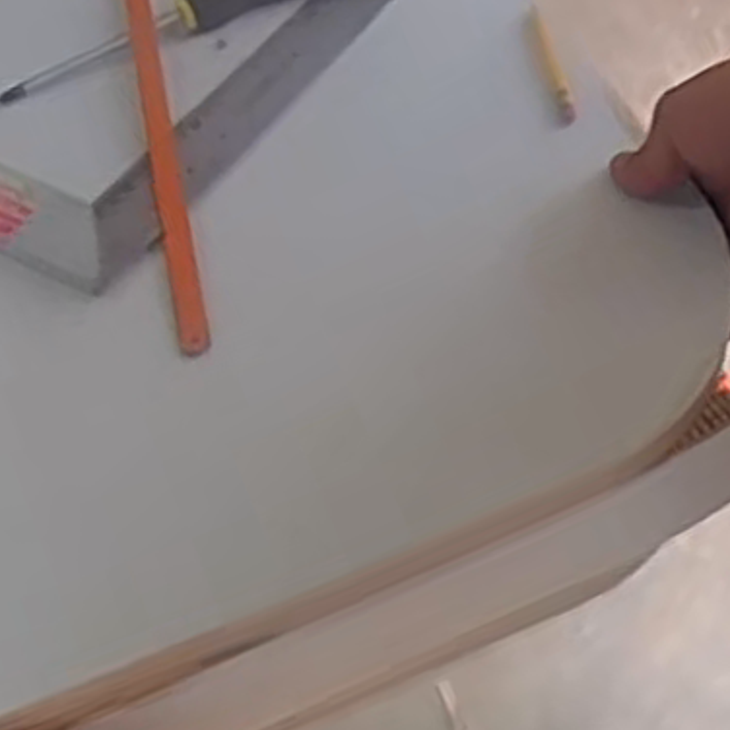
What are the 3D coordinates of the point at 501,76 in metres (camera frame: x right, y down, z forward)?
(0.067, -0.142, 0.623)

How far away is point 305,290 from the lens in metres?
0.547

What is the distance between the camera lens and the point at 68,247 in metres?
0.557

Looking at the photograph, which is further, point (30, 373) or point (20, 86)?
point (20, 86)

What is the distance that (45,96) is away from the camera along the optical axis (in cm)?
63.1

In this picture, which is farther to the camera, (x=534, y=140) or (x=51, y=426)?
(x=534, y=140)

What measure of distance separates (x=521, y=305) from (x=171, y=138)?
7.17 inches

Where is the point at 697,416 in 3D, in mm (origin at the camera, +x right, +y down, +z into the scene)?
(132, 20, 504)

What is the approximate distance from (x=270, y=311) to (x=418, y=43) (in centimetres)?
18.7

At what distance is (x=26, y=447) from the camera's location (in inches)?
19.95

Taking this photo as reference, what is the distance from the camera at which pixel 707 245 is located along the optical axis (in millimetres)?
534

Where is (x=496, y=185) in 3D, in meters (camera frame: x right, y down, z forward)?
(0.060, -0.082, 0.580)

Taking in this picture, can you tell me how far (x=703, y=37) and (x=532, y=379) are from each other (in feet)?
5.500

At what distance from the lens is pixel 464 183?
581 mm

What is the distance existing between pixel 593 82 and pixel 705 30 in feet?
5.138

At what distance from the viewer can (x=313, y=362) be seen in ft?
1.733

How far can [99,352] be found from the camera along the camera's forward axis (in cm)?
52.7

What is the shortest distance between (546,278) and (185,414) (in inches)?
6.38

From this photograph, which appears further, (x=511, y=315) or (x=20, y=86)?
(x=20, y=86)

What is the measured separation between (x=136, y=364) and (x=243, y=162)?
0.393 feet

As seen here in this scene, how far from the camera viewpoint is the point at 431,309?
54.6cm
